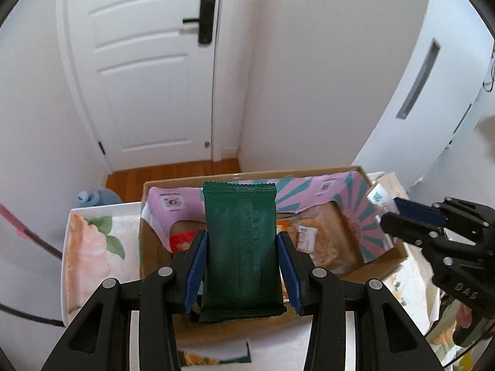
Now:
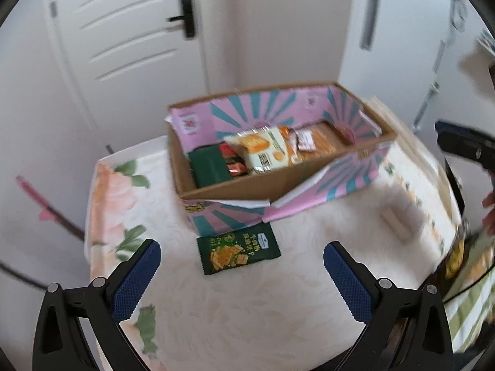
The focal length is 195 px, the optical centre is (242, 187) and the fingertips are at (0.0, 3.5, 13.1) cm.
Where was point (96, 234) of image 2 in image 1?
[71, 300]
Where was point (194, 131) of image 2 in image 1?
[177, 209]
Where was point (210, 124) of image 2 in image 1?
[198, 207]
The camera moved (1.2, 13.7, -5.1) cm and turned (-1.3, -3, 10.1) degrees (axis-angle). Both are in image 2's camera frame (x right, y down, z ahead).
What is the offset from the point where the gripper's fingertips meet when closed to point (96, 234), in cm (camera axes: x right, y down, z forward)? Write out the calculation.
In image 1: (71, 300)
Lens distortion: too large to triangulate
Estimated depth ≈ 24.3 cm
Right of the camera ≈ -23.6 cm
Down from the camera ≈ 7.5 cm
From the fingertips = (right, down, depth) − fingertips = (-23.6, 7.5, 24.3) − (0.0, 3.5, 13.1) = (-23.6, 4.0, 11.2) cm
Between the fingers? no
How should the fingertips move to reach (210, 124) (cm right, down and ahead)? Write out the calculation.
In image 1: (198, 207)
Lens distortion: small
With the camera's turn undone = (198, 207) rotated by (1.3, 3, -10.1) degrees = (212, 209)
Shift in y = 209 − 124 = 85 px
Pixels from centre = 209 − 187 = 22 px
Depth = (focal length × move down − pixels from centre × move ahead) / shift = (195 × 13.7 − 22 × (-5.1)) / 85 = (2671.5 − (-112.2)) / 85 = 2783.7 / 85 = 32.7 cm
Right of the camera ≈ -5.6 cm
Down from the camera ≈ -11.1 cm
From the fingertips = (right, down, depth) − fingertips = (-5.6, -11.1, 32.7) − (0.0, 3.5, 13.1) = (-5.6, -14.6, 19.6) cm
Between the fingers? no
